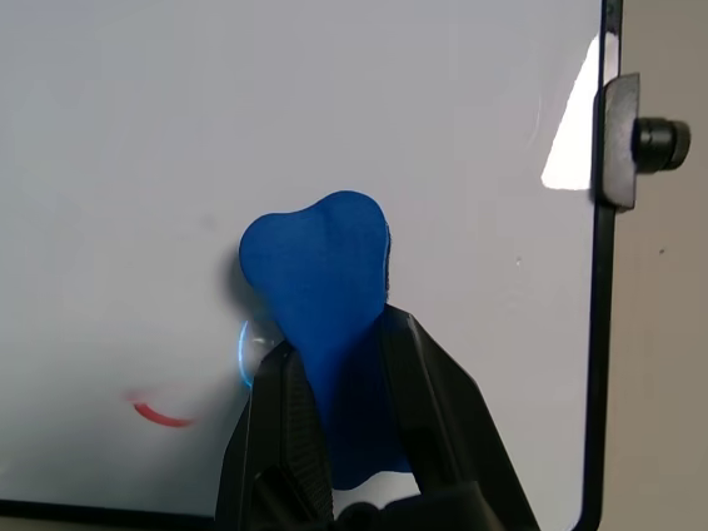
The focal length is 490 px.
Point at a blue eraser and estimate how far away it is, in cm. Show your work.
Location: (322, 308)
Endpoints: (302, 209), (387, 470)
Size in pixels = sqrt((387 - 302)^2 + (470 - 209)^2) = 274 px
Actual size ≈ 7.5 cm
Depth = focal length * actual size / size in pixels = 490 * 7.5 / 274 = 13.4 cm
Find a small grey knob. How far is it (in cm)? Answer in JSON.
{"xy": [659, 140], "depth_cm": 15.9}
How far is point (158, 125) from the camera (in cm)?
15.8
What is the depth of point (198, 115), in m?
0.158
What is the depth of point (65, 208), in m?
0.160
